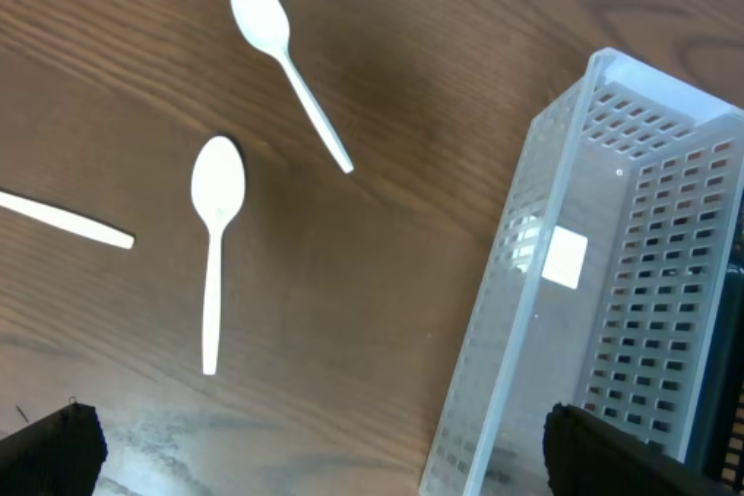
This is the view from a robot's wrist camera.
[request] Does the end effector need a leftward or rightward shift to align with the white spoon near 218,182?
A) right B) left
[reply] B
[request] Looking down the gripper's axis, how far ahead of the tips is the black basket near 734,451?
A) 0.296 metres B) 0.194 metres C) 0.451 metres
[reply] B
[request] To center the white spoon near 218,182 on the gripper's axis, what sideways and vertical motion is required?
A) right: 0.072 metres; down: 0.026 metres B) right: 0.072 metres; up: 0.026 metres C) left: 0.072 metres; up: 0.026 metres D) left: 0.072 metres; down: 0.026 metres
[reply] D
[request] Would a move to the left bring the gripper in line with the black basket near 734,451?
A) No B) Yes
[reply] A
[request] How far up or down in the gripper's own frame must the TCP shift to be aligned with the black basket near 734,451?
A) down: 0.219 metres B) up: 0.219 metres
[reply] A
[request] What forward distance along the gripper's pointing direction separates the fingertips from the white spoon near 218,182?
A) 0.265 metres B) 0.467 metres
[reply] A
